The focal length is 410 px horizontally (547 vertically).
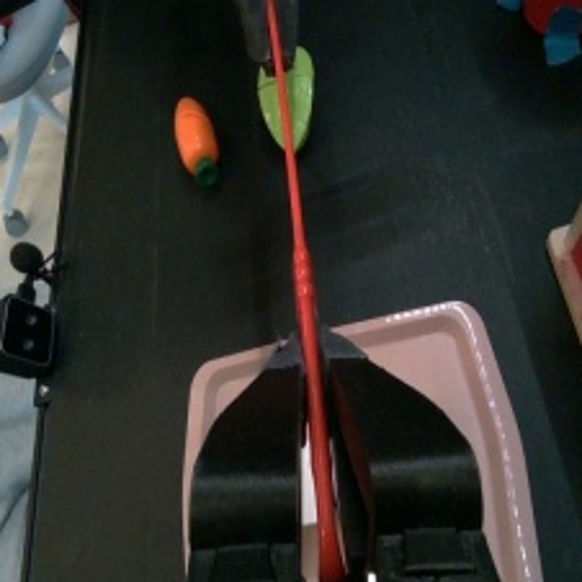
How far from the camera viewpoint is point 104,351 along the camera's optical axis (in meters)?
0.358

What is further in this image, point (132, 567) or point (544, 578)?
point (132, 567)

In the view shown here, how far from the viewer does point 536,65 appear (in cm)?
33.9

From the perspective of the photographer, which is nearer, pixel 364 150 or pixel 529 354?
pixel 529 354

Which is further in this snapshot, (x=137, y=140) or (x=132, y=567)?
(x=137, y=140)

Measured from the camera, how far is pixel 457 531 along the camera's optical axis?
0.229 feet

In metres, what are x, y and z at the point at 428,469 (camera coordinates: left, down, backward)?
(-0.024, 0.024, -0.071)

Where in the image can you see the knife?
(292, 204)

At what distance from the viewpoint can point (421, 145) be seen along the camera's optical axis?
0.343 meters

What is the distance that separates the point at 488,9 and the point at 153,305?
1.212 ft

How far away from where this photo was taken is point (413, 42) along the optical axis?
38.6 centimetres

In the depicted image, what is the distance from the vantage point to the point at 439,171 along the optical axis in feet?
1.082

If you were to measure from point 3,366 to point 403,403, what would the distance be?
0.359m

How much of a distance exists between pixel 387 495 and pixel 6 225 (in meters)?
1.645

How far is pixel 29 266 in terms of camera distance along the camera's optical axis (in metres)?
0.389

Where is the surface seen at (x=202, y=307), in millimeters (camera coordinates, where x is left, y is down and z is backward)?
(76, 11, -346)

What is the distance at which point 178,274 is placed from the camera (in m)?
0.365

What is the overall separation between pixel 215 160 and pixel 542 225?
10.93 inches
